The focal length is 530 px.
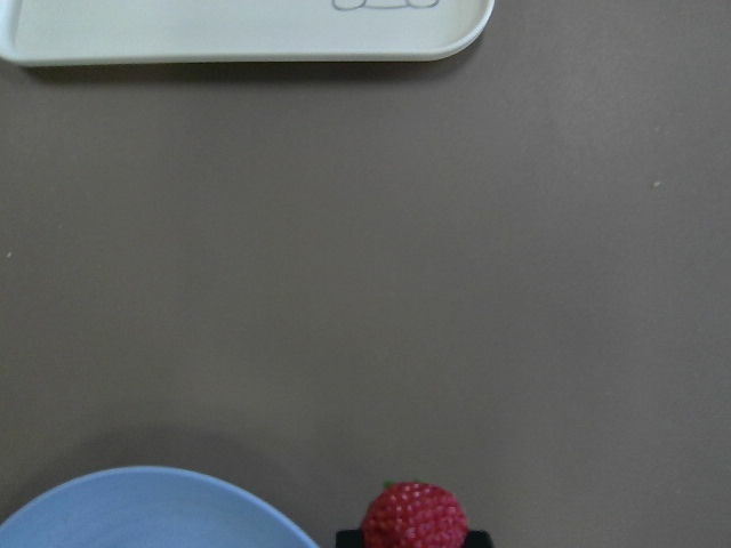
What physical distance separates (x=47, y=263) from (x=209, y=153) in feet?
0.372

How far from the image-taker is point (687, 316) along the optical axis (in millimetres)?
249

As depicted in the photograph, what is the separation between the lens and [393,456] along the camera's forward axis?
0.258 metres

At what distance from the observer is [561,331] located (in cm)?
25.6

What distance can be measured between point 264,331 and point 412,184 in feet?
0.362

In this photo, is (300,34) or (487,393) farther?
(300,34)

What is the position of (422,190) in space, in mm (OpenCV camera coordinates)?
(29, -43, 278)

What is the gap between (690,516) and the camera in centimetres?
23.5

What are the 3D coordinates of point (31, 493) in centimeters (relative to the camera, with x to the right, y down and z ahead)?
(-18.0, 11.9, 28.2)

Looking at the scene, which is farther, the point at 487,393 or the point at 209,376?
the point at 209,376

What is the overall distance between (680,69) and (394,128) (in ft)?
0.487

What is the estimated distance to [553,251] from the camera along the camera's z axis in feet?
0.863

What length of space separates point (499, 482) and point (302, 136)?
205 millimetres

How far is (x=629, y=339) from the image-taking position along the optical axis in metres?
0.251

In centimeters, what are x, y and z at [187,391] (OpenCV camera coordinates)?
(-9.4, 6.3, 27.9)

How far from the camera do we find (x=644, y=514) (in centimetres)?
23.8

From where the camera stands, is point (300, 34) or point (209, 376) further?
point (300, 34)

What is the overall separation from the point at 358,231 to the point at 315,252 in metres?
0.025

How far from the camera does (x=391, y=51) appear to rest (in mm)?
283

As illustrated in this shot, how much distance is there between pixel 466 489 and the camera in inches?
9.87

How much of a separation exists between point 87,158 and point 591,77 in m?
0.286
